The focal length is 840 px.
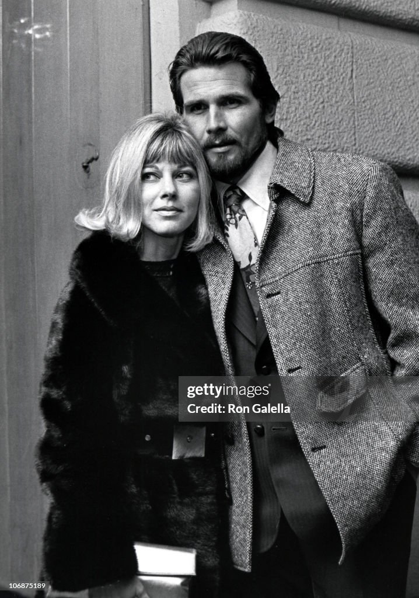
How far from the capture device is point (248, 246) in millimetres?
2492

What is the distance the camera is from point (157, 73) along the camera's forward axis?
10.6 ft

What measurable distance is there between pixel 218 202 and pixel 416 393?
0.82 metres

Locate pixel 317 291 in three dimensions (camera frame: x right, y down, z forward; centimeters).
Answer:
(30, -2, 235)

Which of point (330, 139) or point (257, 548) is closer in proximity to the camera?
point (257, 548)

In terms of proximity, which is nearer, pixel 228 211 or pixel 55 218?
pixel 228 211

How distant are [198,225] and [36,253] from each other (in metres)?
1.17

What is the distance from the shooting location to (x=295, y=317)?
233 centimetres

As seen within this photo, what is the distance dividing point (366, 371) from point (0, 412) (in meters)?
1.64

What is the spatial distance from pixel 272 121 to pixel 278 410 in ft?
3.11

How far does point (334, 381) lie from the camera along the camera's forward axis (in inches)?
92.0

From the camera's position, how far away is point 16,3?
3408 millimetres

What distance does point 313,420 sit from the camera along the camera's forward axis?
7.59ft

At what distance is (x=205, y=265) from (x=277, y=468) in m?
0.63

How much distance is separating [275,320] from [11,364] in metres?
1.44

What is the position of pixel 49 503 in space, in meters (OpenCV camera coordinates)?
(-0.43, 0.56, 2.29)

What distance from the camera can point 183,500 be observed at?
2334mm

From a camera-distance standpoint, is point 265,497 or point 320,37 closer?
point 265,497

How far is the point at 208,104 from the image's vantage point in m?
2.54

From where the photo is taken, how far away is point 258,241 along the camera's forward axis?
2.48 m

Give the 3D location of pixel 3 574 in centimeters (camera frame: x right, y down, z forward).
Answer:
(-82, 110, 335)
